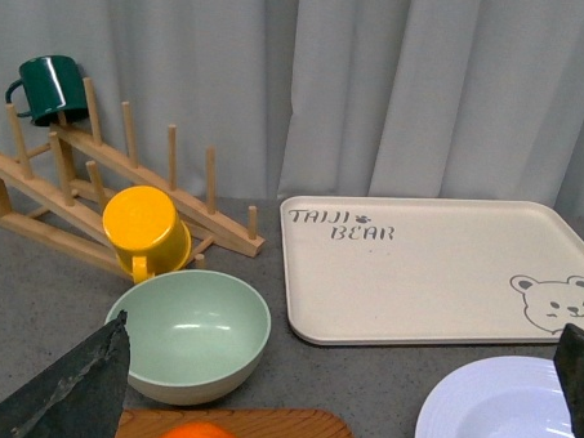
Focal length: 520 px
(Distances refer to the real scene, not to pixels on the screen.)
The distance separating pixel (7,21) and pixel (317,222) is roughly 45 centimetres.
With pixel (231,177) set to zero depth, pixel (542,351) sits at -21 centimetres.
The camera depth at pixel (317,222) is 69 centimetres.
